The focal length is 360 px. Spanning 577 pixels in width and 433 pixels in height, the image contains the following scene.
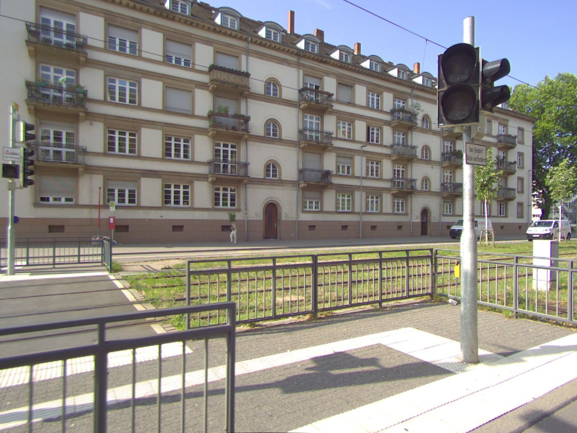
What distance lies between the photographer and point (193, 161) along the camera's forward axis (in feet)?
81.6

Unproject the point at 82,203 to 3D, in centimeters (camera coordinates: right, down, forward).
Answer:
(-1260, -78, 2107)

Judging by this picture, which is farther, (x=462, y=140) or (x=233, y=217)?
(x=233, y=217)

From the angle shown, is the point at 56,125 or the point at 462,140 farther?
the point at 56,125

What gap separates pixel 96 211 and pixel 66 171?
112 inches

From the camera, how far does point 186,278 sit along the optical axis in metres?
8.85

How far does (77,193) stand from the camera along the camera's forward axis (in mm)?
20945

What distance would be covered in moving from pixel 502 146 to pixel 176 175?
4215 cm

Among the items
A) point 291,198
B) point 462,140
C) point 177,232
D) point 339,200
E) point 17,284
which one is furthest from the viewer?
point 339,200

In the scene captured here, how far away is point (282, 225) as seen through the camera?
2895 cm

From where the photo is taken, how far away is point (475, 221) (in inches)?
1418

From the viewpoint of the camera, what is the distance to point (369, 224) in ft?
114

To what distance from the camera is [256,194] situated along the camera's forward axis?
90.6 ft

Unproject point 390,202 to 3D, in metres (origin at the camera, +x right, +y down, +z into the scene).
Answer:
(9.97, -1.31, 35.69)

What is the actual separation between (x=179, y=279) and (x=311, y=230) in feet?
73.2

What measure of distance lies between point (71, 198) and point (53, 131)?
3.95m

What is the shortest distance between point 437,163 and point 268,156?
21.2 m

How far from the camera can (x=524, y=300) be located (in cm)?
621

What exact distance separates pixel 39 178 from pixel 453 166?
3954cm

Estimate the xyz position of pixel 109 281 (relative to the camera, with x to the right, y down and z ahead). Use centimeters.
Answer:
(-420, 148, 811)

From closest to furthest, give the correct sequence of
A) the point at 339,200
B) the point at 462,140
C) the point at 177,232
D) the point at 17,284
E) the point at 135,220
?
the point at 462,140 < the point at 17,284 < the point at 135,220 < the point at 177,232 < the point at 339,200

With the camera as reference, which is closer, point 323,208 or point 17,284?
point 17,284

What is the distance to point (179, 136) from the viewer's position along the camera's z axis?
24.6 m
